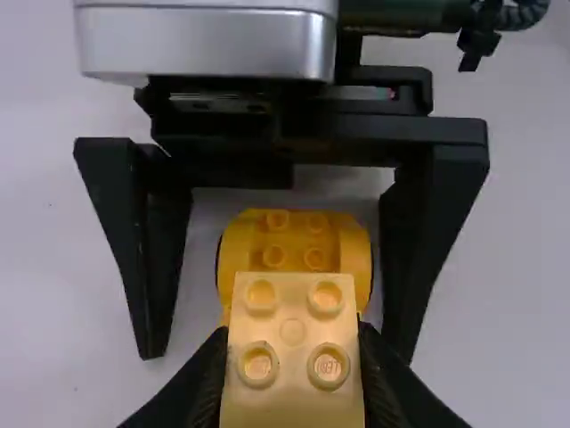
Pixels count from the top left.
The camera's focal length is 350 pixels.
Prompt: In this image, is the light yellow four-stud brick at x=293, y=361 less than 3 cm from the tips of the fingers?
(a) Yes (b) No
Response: (a) Yes

